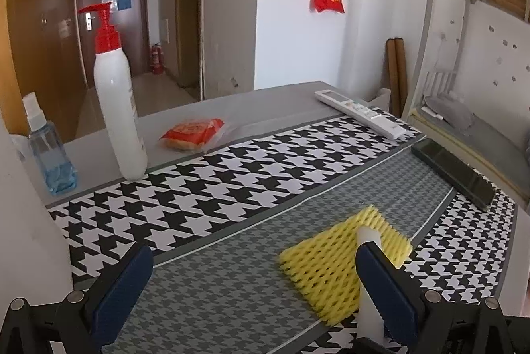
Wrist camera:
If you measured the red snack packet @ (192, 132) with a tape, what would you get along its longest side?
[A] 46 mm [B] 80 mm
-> [B]
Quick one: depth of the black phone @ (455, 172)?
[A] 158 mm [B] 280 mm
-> [B]
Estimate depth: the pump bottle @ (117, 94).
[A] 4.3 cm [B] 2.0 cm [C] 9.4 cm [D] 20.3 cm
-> [D]
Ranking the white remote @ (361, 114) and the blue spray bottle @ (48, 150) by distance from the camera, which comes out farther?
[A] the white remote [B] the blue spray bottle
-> [A]
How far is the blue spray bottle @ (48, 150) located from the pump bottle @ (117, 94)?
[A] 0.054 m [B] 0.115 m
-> [B]
